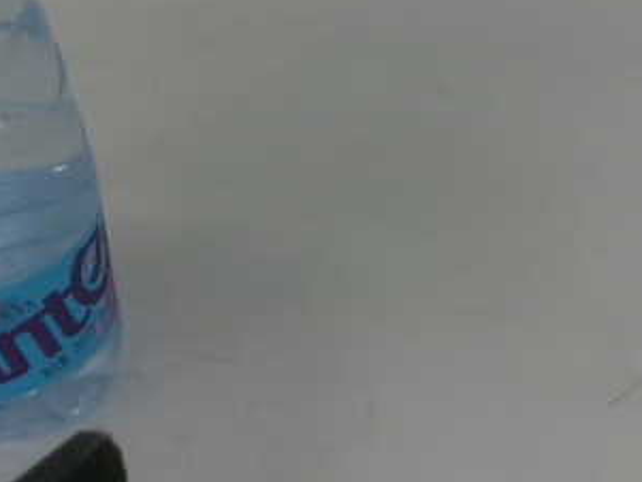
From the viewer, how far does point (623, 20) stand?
1.556ft

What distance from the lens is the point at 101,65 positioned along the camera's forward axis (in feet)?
1.415

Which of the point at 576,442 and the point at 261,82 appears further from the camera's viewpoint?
the point at 261,82

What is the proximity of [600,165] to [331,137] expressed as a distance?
10.8 cm

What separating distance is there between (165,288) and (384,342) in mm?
76

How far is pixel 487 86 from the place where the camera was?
0.424m

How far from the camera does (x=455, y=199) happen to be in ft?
1.184

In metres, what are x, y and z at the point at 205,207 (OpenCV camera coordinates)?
(-0.042, -0.012, 0.357)

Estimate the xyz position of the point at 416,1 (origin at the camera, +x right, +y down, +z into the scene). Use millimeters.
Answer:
(48, -121, 485)

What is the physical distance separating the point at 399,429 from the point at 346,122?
161mm

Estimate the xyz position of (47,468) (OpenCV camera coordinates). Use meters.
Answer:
(-0.029, 0.024, 0.104)

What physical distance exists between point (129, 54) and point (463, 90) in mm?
151

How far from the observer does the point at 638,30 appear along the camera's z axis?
0.467m

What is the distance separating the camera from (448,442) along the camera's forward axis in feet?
0.898

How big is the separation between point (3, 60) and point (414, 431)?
0.148m

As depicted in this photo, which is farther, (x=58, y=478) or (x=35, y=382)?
(x=35, y=382)

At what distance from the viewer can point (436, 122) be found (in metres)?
0.401

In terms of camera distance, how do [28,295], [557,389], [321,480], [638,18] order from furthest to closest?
[638,18] > [557,389] > [321,480] > [28,295]

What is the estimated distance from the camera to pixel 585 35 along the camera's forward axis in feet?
1.515

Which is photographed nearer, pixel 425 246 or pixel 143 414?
pixel 143 414

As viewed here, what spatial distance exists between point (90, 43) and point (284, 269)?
0.579ft

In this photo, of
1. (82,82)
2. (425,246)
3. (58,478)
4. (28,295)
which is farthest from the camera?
(82,82)

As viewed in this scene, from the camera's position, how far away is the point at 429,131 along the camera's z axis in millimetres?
397
